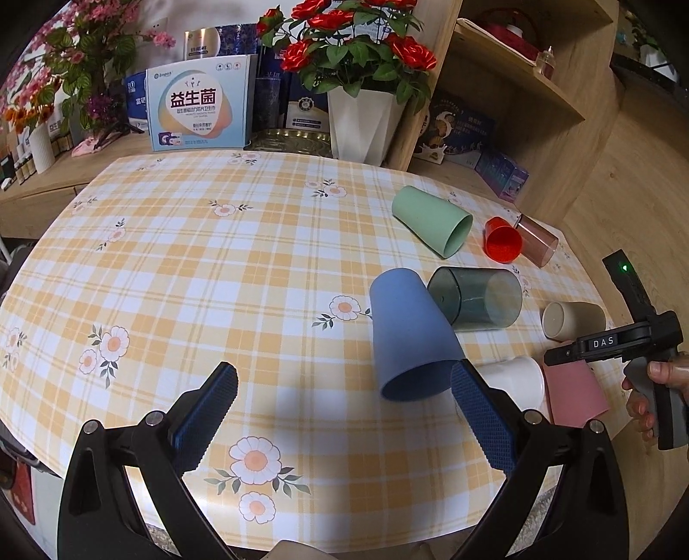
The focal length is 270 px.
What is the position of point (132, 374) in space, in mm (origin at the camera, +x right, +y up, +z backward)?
(-187, -78, -171)

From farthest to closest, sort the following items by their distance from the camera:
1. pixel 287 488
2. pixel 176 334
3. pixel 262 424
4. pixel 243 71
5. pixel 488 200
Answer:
pixel 488 200, pixel 243 71, pixel 176 334, pixel 262 424, pixel 287 488

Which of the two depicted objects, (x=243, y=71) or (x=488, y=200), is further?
(x=488, y=200)

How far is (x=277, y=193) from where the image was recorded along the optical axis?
38.4 centimetres

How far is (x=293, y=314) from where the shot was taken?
25.2 cm

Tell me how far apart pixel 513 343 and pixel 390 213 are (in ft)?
0.875

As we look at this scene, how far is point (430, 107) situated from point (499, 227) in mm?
441

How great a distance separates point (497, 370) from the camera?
0.616 ft

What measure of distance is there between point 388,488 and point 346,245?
27.1 cm

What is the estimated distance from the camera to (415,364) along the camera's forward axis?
0.166 metres

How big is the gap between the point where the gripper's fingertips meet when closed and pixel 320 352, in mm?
106

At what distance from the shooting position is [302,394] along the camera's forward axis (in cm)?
20.2

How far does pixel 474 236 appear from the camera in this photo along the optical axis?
42.2cm

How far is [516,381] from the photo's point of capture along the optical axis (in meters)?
0.177

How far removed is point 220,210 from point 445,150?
2.380ft

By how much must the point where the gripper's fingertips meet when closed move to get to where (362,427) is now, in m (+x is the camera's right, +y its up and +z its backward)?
(0.017, -0.080, -0.062)

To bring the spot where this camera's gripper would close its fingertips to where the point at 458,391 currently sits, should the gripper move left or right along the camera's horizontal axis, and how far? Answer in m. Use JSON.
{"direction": "right", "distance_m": 0.050}

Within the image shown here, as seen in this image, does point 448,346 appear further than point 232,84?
No

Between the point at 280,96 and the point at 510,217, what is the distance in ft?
2.222

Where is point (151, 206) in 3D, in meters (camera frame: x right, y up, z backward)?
(-0.294, 0.123, -0.317)

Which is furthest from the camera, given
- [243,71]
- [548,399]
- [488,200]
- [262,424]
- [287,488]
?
[488,200]

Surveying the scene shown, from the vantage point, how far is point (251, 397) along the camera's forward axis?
7.52 inches

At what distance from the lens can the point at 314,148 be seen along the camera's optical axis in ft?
1.978

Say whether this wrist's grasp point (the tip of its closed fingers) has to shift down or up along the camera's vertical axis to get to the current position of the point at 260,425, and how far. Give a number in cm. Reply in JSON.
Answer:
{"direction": "down", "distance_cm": 7.3}

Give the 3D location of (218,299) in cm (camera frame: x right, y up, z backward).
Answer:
(-12.3, -1.3, -24.4)

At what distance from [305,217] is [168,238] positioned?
7.45 inches

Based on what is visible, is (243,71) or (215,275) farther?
(243,71)
